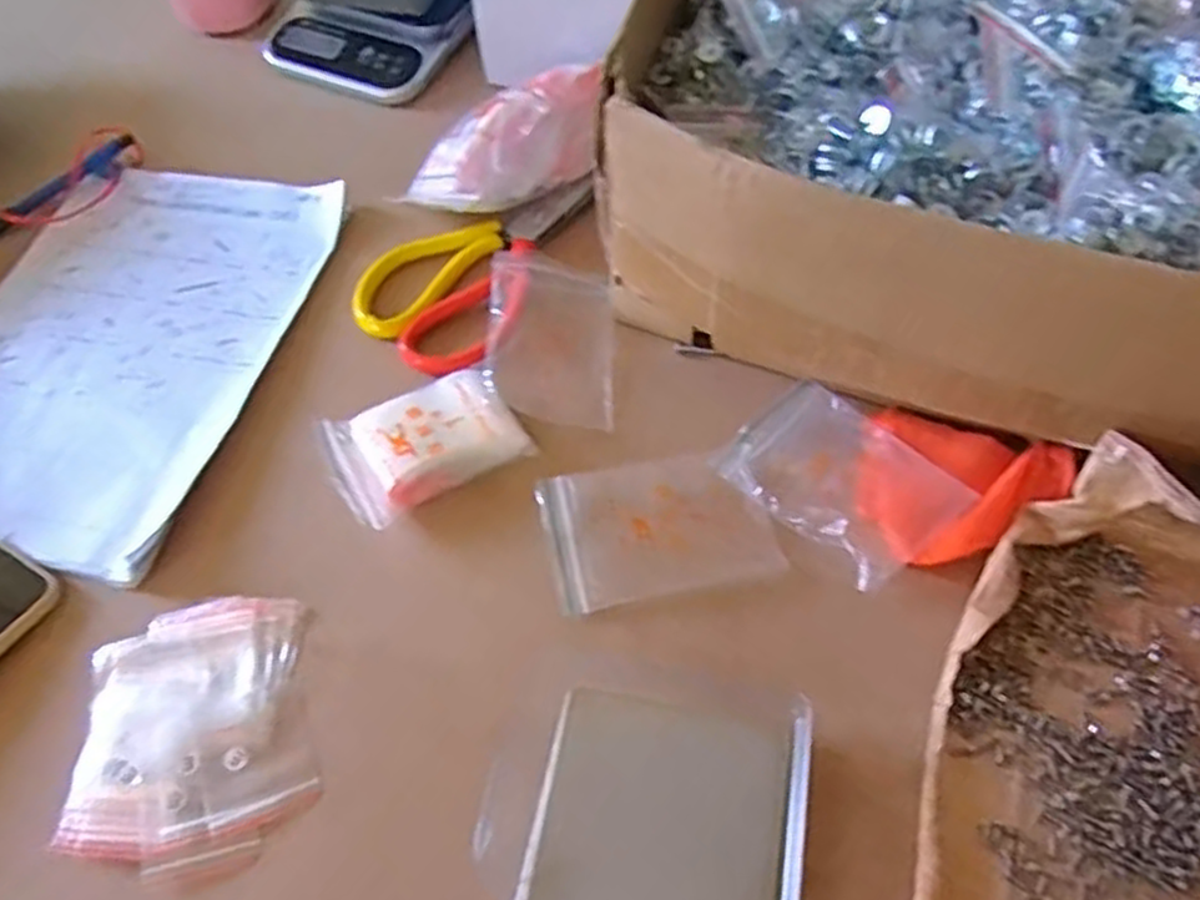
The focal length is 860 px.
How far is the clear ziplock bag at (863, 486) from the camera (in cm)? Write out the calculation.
Endpoints: (756, 418), (918, 553)
Physical size ~ 11.3 cm
Size in pixels = sqrt((918 - 756)**2 + (553 - 418)**2) = 211 px
Distance from the camera = focal length * physical size / size in pixels = 860 * 11.3 / 211 = 46.1 cm
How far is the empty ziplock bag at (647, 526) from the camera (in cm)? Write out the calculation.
Endpoints: (550, 557), (767, 515)
Physical size ~ 11.8 cm
Size in pixels = sqrt((767 - 550)**2 + (557 - 515)**2) = 221 px
Distance from the camera = focal length * physical size / size in pixels = 860 * 11.8 / 221 = 45.9 cm
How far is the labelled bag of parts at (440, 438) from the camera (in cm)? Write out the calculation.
Endpoints: (334, 487), (503, 402)
Physical size ~ 10.7 cm
Size in pixels = sqrt((503 - 334)**2 + (487 - 402)**2) = 189 px
Distance from the camera = focal length * physical size / size in pixels = 860 * 10.7 / 189 = 48.7 cm
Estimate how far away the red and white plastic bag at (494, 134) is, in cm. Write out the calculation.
Endpoints: (401, 199), (596, 115)
Physical size ~ 14.2 cm
Size in pixels = sqrt((596 - 401)**2 + (199 - 115)**2) = 212 px
Distance from the camera = focal length * physical size / size in pixels = 860 * 14.2 / 212 = 57.6 cm
